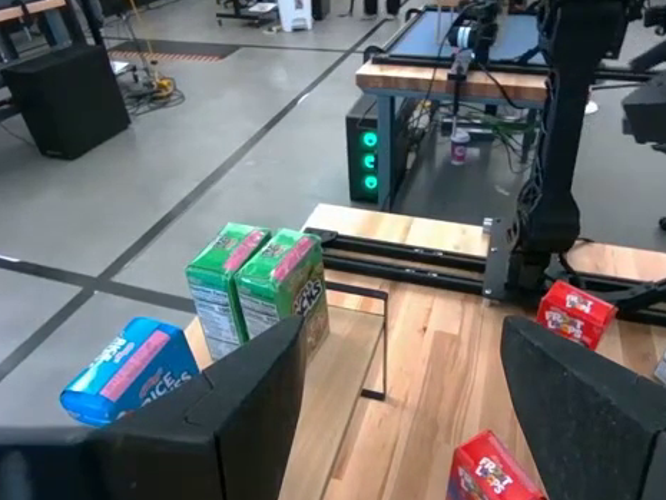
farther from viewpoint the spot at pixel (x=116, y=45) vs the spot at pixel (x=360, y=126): the spot at pixel (x=116, y=45)
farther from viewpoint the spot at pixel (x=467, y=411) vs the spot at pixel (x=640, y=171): the spot at pixel (x=640, y=171)
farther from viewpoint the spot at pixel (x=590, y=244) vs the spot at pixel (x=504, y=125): the spot at pixel (x=504, y=125)
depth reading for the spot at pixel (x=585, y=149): 9 feet
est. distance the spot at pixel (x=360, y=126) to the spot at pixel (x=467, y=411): 6 feet
